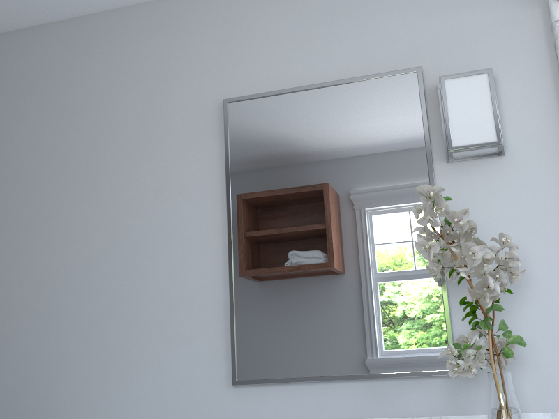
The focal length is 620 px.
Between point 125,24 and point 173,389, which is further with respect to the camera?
point 125,24

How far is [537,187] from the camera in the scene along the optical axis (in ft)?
6.08

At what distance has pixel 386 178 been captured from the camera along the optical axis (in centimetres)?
197

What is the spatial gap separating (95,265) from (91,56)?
0.82 metres

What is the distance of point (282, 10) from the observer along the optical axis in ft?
7.33

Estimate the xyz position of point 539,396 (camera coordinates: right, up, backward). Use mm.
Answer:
(734, -529, -1737)

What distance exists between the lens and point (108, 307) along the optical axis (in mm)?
2183

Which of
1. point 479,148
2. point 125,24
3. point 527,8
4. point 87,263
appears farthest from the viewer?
point 125,24

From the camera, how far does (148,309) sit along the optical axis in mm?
2138

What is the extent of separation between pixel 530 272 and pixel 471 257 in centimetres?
39

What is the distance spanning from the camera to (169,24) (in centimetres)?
236

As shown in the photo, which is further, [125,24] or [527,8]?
[125,24]

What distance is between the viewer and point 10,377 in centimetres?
224

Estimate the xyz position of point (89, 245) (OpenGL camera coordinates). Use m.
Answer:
(-0.69, -0.13, -2.26)

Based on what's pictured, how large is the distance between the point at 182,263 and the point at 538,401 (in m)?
1.19

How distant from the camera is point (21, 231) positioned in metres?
2.35

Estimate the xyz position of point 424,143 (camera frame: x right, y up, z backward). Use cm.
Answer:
(46, 21, -196)

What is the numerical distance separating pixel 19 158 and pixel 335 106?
126 cm

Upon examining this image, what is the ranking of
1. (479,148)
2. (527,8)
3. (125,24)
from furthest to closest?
(125,24), (527,8), (479,148)

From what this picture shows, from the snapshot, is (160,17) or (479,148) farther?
(160,17)

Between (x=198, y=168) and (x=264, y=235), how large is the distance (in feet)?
1.20

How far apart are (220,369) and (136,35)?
1296mm

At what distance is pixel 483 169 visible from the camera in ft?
6.27
